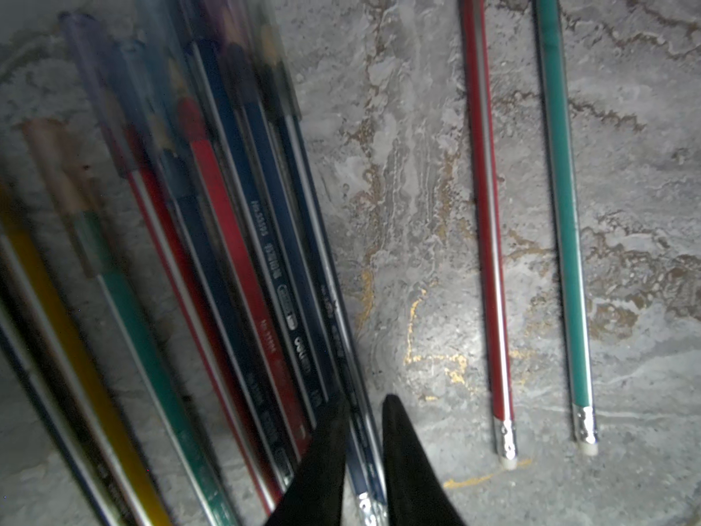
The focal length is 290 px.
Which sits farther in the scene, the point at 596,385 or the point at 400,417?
the point at 596,385

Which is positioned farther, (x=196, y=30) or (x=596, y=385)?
(x=596, y=385)

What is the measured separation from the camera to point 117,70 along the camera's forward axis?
3.88 inches

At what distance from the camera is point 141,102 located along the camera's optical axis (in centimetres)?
10.0

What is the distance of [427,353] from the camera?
0.11 metres

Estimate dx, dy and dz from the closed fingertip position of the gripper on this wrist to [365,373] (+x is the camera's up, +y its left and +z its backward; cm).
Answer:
(0.7, 0.0, -1.7)

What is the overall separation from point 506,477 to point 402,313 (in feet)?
0.26

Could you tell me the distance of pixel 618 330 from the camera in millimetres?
118

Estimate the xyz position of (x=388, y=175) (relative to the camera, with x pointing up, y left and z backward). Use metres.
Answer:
(0.031, -0.014, -0.107)

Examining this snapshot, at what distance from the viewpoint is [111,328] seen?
107mm

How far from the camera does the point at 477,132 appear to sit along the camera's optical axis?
0.10 meters

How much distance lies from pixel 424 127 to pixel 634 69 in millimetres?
90

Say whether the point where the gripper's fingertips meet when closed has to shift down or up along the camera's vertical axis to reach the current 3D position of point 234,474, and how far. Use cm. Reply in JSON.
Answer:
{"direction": "down", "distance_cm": 2.7}

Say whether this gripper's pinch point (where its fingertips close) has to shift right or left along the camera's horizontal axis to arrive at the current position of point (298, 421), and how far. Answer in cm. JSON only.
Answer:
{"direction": "left", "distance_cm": 2.4}

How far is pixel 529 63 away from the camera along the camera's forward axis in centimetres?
10.5

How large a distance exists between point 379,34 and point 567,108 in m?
0.08

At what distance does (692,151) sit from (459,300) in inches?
4.51

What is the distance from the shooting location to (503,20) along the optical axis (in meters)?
0.10

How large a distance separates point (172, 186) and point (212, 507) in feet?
0.35

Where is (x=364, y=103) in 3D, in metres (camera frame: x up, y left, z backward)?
(0.054, -0.005, -0.104)

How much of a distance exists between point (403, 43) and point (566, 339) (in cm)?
12.5

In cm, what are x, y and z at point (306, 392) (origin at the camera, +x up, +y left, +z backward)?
(-4.3, 1.5, -10.7)

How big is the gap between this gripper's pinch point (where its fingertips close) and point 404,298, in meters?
0.04

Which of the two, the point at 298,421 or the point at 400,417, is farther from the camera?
the point at 298,421

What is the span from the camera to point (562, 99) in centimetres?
10.4
